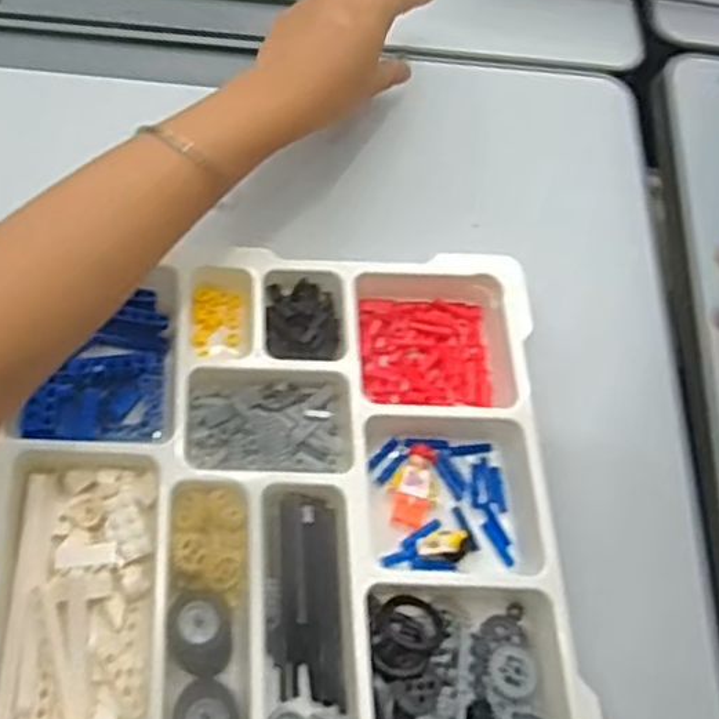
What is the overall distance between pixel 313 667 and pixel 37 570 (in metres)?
0.142

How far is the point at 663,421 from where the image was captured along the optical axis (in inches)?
19.72

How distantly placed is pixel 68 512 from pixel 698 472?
1.097 ft

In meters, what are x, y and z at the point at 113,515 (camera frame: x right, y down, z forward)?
(-0.125, 0.079, 0.396)

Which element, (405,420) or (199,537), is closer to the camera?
(199,537)

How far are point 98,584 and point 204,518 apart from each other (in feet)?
0.201

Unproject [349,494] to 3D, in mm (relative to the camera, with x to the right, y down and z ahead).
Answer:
(-10, 67, 422)

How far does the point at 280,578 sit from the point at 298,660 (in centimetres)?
3.8

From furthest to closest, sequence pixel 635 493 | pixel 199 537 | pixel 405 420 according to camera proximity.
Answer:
pixel 635 493 → pixel 405 420 → pixel 199 537

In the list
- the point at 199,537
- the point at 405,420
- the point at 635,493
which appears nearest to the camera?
the point at 199,537

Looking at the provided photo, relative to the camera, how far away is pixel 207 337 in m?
0.452

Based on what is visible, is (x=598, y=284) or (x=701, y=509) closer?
(x=701, y=509)

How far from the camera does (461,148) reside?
1.814 ft

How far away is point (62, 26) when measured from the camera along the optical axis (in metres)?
0.556

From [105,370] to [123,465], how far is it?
5.4 cm

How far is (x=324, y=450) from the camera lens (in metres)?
0.440

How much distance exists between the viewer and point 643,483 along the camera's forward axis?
19.61 inches

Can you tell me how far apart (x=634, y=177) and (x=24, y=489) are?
0.423 m

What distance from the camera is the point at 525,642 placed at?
1.429 ft

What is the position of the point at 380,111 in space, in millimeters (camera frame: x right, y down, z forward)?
(10, -166, 543)

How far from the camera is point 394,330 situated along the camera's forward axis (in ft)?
1.592

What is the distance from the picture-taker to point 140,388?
43.9 cm

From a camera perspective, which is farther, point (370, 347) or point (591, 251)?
point (591, 251)
